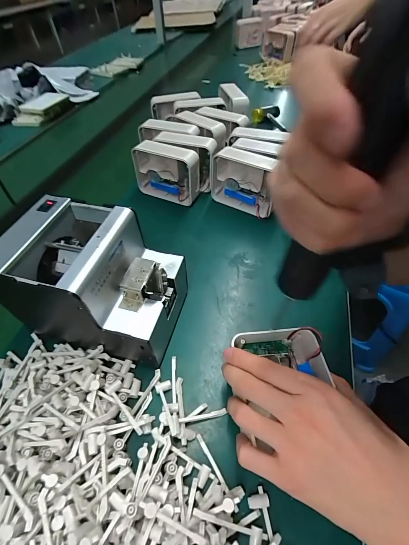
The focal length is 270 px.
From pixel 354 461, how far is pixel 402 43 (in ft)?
0.779

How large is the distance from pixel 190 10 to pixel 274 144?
6.457ft

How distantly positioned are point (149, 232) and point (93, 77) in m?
0.956

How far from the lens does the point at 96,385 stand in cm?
28.8

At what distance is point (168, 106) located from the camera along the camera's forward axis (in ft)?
2.119

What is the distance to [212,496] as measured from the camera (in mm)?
247

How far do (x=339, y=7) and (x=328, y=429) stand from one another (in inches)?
28.20

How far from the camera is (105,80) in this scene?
1.059 metres

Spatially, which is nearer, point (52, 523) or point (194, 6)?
point (52, 523)

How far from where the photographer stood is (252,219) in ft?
1.679

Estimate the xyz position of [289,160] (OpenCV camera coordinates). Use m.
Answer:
(0.046, -0.061, 0.147)

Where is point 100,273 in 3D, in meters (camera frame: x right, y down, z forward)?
(-0.105, 0.001, 0.265)

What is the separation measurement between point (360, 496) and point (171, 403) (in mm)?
187

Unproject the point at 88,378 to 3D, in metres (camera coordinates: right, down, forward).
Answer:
(-0.131, 0.119, 0.295)

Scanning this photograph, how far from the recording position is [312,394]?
0.724 ft

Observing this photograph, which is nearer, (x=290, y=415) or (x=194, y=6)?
(x=290, y=415)

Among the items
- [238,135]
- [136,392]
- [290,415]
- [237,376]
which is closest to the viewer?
[290,415]

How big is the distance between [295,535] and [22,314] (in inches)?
14.09

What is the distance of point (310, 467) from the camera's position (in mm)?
200

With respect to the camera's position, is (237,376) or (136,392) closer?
(237,376)

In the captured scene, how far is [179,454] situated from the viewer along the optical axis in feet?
0.872

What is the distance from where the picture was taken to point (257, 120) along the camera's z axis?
767mm

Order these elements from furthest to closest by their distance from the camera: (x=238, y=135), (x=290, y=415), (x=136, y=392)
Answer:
1. (x=238, y=135)
2. (x=136, y=392)
3. (x=290, y=415)
